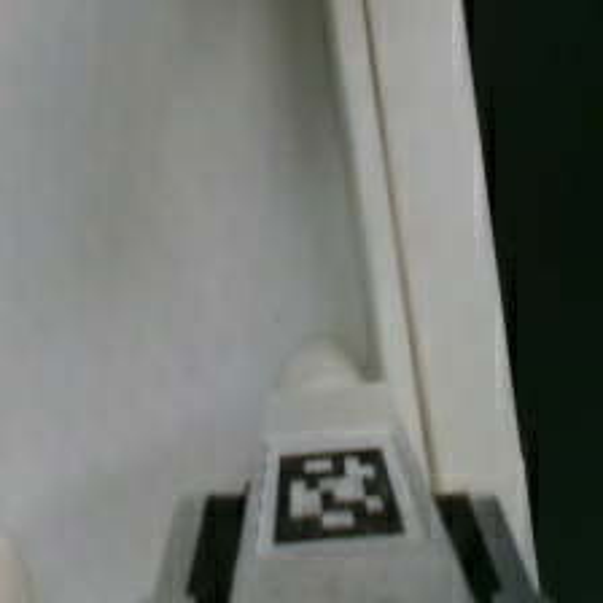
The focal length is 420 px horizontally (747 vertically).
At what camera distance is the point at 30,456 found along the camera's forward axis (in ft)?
0.452

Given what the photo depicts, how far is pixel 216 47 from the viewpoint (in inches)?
4.91

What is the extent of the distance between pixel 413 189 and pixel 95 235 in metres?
0.095

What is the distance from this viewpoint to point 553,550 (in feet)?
0.457

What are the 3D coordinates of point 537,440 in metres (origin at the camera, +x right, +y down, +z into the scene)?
(0.073, 0.026, 0.136)

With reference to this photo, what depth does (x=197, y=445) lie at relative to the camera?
0.449 feet

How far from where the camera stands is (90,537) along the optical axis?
0.461 ft

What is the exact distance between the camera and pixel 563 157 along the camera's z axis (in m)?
0.127

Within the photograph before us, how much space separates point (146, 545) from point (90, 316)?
0.046m

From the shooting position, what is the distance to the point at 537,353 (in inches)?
5.24

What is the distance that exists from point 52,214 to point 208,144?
0.049 m

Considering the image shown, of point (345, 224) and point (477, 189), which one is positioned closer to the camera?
point (477, 189)

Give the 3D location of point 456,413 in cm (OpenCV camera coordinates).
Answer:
(3.8, 1.7, 10.7)

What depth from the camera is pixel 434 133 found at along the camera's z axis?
10.1 cm

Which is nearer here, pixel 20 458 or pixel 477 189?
pixel 477 189

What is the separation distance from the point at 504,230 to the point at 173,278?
102 millimetres

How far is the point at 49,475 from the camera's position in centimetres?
13.8

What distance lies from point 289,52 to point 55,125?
71mm

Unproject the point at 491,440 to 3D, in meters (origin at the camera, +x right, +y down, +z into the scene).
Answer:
(0.047, 0.020, 0.108)

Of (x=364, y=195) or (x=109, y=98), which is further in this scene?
(x=109, y=98)

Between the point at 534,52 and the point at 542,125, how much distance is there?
12 mm
